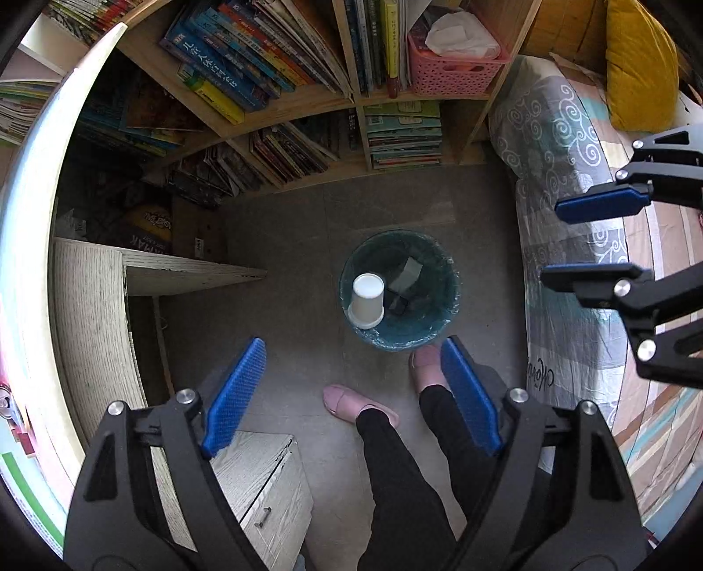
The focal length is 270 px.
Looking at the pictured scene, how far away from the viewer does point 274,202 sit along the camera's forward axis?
858 millimetres

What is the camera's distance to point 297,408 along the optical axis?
0.814 m

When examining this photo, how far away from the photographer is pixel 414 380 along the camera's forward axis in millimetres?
783

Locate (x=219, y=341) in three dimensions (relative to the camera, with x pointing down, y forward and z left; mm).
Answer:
(235, 849, 467)

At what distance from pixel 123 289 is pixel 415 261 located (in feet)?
2.075

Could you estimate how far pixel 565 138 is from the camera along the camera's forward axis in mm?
354

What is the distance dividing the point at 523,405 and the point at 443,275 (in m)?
0.532

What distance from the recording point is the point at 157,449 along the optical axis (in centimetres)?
25.1

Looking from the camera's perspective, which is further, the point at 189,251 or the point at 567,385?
the point at 189,251

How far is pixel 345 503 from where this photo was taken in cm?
76.8

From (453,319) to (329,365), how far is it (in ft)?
1.345

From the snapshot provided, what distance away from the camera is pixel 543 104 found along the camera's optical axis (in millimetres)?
375

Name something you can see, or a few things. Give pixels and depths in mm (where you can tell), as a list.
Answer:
- bin [398, 338]: 561 mm
- patterned bed [567, 176]: 379 mm
- wooden bookshelf [308, 97]: 464 mm
- cup [367, 301]
- pale desk [88, 316]

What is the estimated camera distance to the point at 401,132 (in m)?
0.621

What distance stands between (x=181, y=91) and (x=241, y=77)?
0.119 m

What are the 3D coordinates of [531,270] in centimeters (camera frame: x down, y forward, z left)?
(-1.1, 59.0, -46.1)

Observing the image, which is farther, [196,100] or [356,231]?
[356,231]

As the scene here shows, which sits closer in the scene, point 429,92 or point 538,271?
point 429,92
